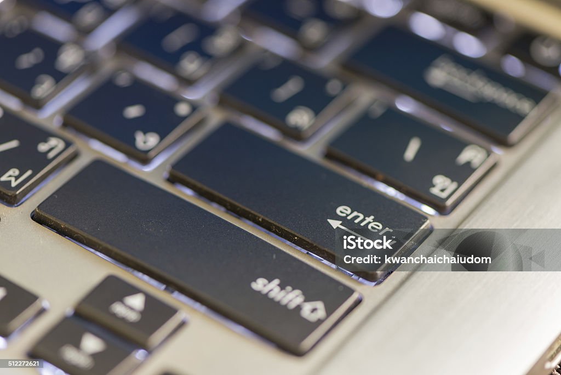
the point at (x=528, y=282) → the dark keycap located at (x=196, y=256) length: 4.2 cm
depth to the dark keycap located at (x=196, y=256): 14.0 cm
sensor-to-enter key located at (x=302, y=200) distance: 14.6 cm
